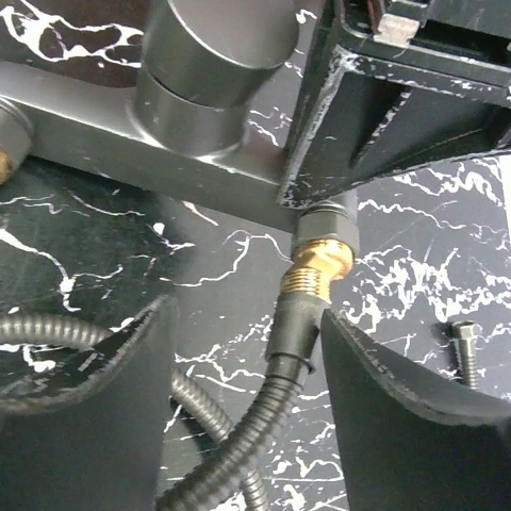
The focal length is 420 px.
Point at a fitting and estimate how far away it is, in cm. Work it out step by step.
Pixel: (323, 261)
Endpoints: (293, 259), (339, 279)
Size in the image = √((339 - 293)² + (279 - 259)²) = 50 px
Actual size ≈ 2.1 cm
Distance = focal length × actual size / size in the image = 420 × 2.1 / 50 = 17.6 cm
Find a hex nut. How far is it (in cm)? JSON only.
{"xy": [5, 128], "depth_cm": 15.8}
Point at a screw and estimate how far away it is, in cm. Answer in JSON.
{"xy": [464, 330], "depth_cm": 40.2}
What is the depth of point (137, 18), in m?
0.240
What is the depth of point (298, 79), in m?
0.322
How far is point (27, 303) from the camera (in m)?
0.184
